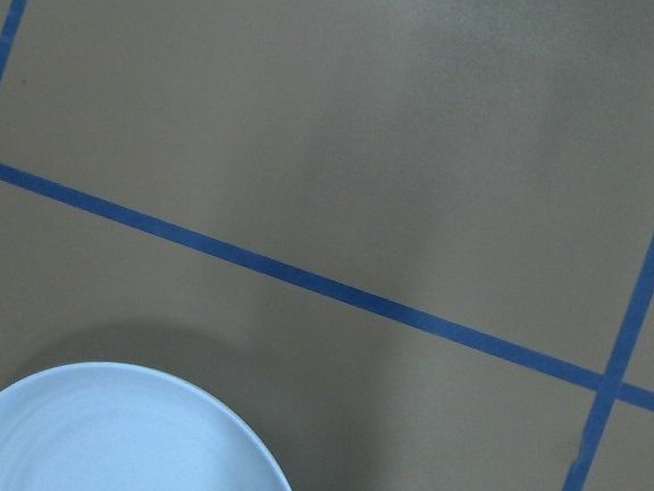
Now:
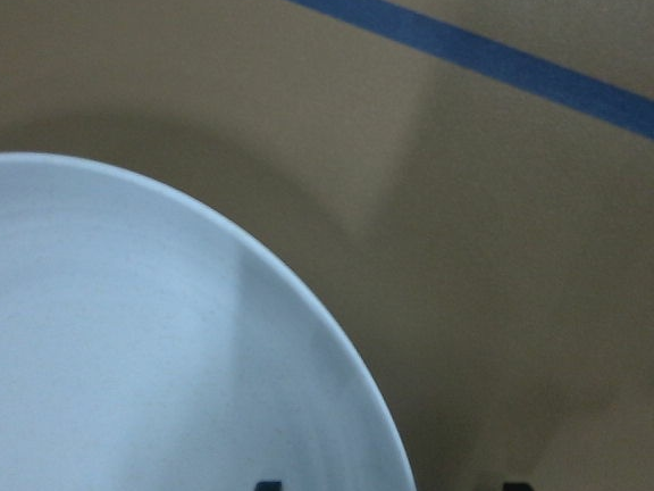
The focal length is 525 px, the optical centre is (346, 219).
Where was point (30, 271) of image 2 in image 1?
[92, 416]
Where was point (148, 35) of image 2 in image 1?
[156, 281]
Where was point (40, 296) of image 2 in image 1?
[98, 429]
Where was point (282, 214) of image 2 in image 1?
[233, 375]
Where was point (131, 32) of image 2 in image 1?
[146, 280]
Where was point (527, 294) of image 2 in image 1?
[364, 412]
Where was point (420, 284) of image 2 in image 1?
[309, 409]
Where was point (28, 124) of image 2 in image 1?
[89, 331]
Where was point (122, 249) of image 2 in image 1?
[145, 401]
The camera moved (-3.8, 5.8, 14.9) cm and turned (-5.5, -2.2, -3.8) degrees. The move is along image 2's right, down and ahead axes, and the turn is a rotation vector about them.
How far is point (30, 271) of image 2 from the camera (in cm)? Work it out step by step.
Same point in image 1: (92, 416)
Lens distortion: small
Corrected for the turn = (92, 416) rotated by (5.5, 2.2, 3.8) degrees = (113, 342)
Parallax in x = 113 − 30 = 83 px
Pixels from centre = 113 − 346 = -233 px
Depth = (focal length × move right − pixels from centre × move ahead) / parallax = (525 × (-3.8) − (-233) × 14.9) / 83 = (-1995 − (-3471.7)) / 83 = 1476.7 / 83 = 17.8 cm
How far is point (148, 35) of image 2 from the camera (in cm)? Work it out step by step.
Same point in image 1: (156, 281)
Lens distortion: small
Corrected for the turn = (156, 281) rotated by (5.5, 2.2, 3.8) degrees = (178, 218)
Parallax in y = 218 − 35 = 183 px
Pixels from centre = 218 − 219 = -1 px
Depth = (focal length × move down − pixels from centre × move ahead) / parallax = (525 × 5.8 − (-1) × 14.9) / 183 = (3045 − (-14.9)) / 183 = 3059.9 / 183 = 16.7 cm
